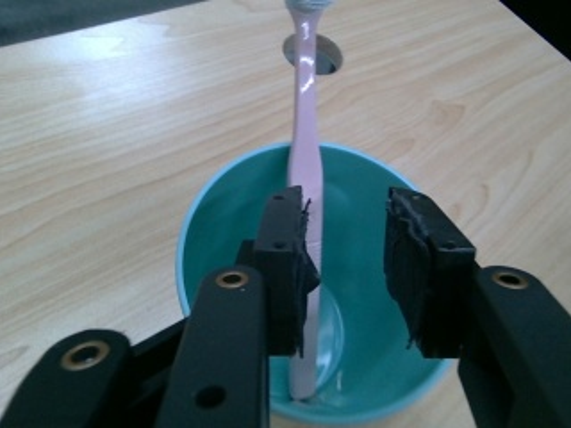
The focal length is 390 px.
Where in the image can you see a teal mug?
(215, 209)

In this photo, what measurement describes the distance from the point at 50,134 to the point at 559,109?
15.89 inches

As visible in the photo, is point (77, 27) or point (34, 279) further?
point (77, 27)

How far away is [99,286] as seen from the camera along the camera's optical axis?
0.195 m

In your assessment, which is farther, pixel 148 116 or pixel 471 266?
pixel 148 116

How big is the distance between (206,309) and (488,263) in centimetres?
22.9

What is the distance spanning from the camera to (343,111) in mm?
285

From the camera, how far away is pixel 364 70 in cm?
31.2

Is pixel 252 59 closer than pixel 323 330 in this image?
No

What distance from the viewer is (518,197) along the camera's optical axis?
0.908 ft

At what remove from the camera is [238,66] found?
287 mm

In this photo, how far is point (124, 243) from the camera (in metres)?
0.208

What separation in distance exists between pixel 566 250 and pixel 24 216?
1.111ft

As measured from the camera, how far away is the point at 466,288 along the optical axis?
7.6 cm

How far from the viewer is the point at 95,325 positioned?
0.612ft

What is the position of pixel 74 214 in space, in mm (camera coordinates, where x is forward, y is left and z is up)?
(211, 112, -1)

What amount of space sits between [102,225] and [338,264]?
12.6cm

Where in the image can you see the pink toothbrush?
(304, 134)

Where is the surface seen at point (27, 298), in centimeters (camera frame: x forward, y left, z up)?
(18.8, 12.1, -4.0)
